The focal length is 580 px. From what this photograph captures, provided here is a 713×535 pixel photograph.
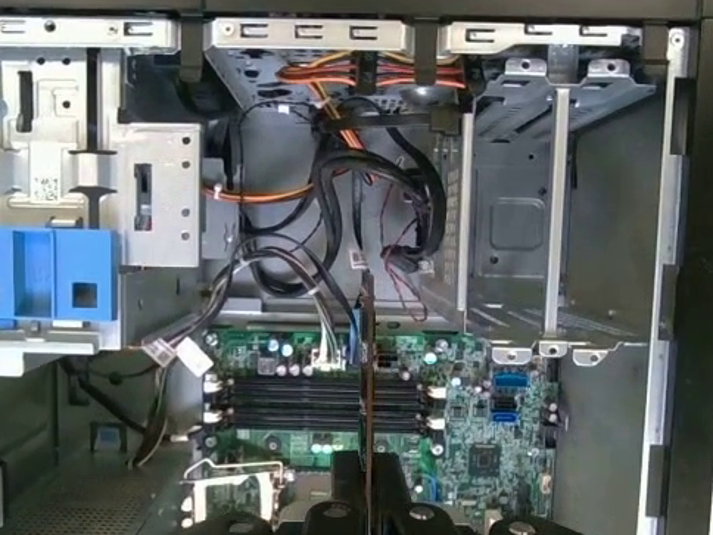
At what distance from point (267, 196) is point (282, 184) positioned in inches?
2.56

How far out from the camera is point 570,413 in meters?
0.38

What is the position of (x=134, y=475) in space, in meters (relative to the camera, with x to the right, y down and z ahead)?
(-0.145, 0.136, 0.366)

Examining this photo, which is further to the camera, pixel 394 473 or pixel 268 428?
pixel 268 428

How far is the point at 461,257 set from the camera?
0.865ft

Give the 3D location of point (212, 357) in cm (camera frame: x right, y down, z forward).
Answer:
(-9.8, 6.1, 39.0)

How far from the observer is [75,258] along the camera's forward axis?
0.23 metres

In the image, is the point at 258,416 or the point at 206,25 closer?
the point at 206,25

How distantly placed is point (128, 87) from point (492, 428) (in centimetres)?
30.8

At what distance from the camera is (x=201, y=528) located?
105 millimetres

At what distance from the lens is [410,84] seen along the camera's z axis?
256 mm

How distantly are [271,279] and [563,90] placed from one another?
22.4cm

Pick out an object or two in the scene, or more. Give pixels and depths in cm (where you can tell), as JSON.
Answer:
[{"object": "blue drive bracket", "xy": [13, 276], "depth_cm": 23.4}, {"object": "ram", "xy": [367, 373]}]

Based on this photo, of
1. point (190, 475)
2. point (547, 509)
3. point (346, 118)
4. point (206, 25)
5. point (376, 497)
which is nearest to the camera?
point (376, 497)

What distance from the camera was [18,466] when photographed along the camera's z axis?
1.150ft

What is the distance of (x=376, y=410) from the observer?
39.0 cm

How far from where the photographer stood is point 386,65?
250 mm

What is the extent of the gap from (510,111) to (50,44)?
0.719ft
